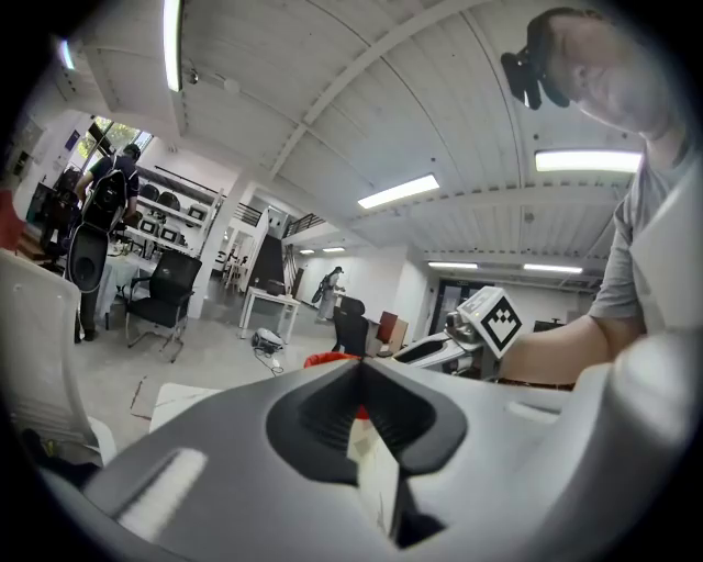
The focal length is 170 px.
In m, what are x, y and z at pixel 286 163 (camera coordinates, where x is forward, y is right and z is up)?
(2.359, -1.157, 1.973)

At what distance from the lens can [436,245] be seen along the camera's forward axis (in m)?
3.810

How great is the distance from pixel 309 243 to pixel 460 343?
5.836m

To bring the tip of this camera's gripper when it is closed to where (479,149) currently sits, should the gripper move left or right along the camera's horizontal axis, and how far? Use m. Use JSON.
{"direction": "right", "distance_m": 1.335}

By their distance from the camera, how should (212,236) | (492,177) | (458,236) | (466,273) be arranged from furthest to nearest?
(466,273)
(458,236)
(212,236)
(492,177)

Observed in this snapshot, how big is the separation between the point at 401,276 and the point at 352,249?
6.458ft

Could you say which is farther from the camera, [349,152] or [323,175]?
[323,175]

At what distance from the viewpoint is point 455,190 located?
1.980 metres

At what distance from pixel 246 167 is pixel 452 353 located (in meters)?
3.680

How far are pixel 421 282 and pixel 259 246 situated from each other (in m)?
4.873

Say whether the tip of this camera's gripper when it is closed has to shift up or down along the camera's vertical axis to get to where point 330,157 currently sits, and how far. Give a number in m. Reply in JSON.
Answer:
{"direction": "up", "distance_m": 1.829}

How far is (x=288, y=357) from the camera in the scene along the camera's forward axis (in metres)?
2.183

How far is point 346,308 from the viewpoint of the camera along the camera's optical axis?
159.6cm

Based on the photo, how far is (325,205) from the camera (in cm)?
346.6

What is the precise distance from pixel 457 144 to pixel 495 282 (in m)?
4.549

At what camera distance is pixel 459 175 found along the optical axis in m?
1.697

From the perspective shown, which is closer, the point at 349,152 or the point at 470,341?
the point at 470,341

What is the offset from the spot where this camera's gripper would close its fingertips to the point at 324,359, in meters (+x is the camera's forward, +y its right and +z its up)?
(0.231, -0.073, -0.126)

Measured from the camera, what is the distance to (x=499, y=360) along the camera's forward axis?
169 mm

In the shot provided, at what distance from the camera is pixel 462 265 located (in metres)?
3.295

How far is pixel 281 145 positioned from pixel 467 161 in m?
2.547

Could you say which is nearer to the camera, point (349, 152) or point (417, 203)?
point (349, 152)

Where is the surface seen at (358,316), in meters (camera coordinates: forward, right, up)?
(1.503, 0.041, -0.352)

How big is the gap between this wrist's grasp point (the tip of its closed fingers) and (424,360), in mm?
142

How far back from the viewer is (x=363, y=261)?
4.871 meters

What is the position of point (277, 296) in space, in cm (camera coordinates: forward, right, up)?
(257.6, -126.8, -30.2)

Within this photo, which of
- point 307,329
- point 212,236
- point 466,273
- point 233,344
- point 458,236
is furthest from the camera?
point 466,273
